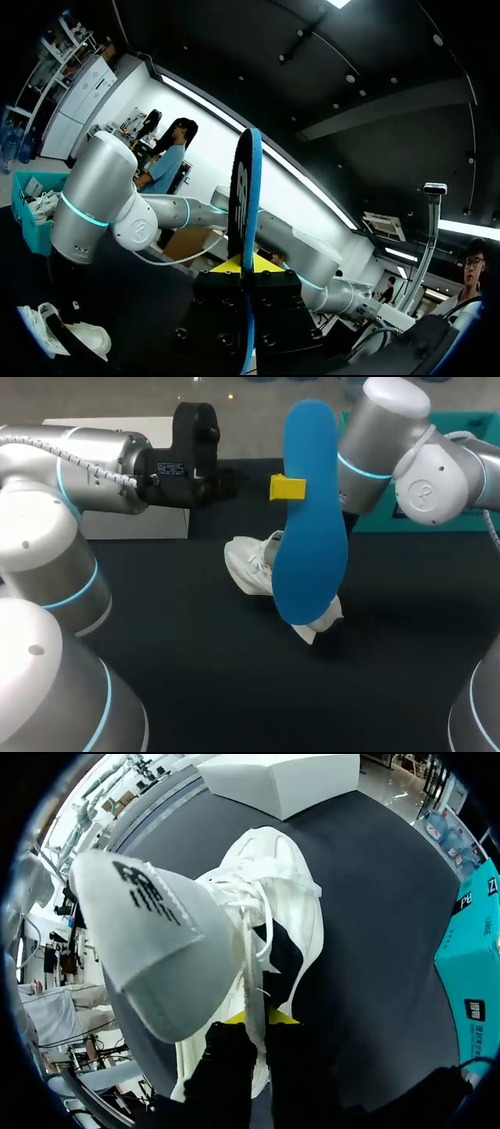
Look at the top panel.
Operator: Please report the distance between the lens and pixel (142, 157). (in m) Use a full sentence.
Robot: The range from the camera to pixel (142, 157) is 2.34 m.
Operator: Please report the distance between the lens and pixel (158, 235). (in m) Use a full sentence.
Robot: The range from the camera to pixel (158, 235) is 2.61 m.
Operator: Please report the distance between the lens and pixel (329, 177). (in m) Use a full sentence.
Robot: The range from the camera to pixel (329, 177) is 3.45 m.
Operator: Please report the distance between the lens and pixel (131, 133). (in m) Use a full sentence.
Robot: The range from the camera to pixel (131, 133) is 2.60 m.
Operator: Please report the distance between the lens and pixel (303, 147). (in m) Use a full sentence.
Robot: The range from the camera to pixel (303, 147) is 3.25 m.
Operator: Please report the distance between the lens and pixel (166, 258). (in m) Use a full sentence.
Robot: The range from the camera to pixel (166, 258) is 0.86 m.
